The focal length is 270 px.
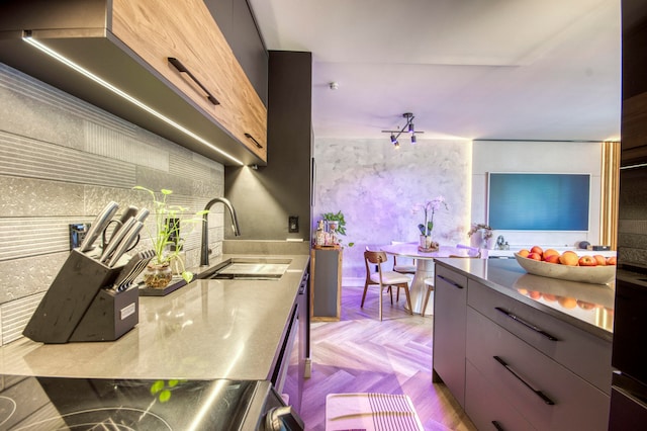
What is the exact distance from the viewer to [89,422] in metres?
0.39

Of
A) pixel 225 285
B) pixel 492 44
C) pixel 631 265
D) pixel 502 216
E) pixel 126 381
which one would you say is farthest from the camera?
pixel 502 216

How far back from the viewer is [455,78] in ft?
8.55

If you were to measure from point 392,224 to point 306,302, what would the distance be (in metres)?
3.21

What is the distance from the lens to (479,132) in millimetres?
4355

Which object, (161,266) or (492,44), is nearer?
(161,266)

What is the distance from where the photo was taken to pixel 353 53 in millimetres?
2117

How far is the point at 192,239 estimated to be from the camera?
1625 mm

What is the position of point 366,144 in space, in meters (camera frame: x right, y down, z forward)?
(0.77, -1.28, 4.82)

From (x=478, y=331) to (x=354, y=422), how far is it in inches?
32.3

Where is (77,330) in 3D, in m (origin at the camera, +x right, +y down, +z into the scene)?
(-0.58, 0.27, 0.64)

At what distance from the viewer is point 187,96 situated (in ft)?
2.80

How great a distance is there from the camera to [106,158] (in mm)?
986

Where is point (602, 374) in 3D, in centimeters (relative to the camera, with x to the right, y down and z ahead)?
(86, 49, 83)

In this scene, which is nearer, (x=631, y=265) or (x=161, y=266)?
(x=631, y=265)

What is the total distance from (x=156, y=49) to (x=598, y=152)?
6731mm

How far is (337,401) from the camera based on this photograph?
48.4 inches

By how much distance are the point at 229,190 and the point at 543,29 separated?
2498 mm

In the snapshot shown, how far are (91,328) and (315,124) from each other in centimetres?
383

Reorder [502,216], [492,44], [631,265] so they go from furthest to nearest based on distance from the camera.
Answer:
[502,216] → [492,44] → [631,265]

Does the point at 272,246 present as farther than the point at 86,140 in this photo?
Yes

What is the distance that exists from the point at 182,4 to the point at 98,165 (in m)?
0.60

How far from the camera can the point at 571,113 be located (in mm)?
3502
